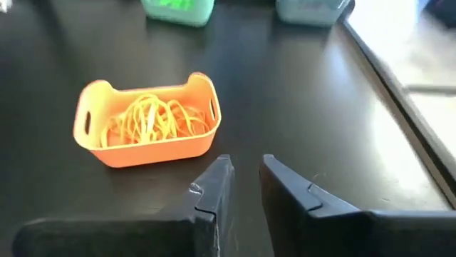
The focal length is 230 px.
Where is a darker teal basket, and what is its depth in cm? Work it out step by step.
Position in the image: (310, 11)
Opposite edges: (277, 13), (342, 13)
Apparent size = 342 - 277 = 65 px
Physical size ≈ 14.7 cm
Depth = focal length · physical size / apparent size = 230 · 14.7 / 65 = 52.0 cm
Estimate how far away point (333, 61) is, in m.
0.47
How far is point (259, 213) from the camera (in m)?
0.27
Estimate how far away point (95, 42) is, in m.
0.43
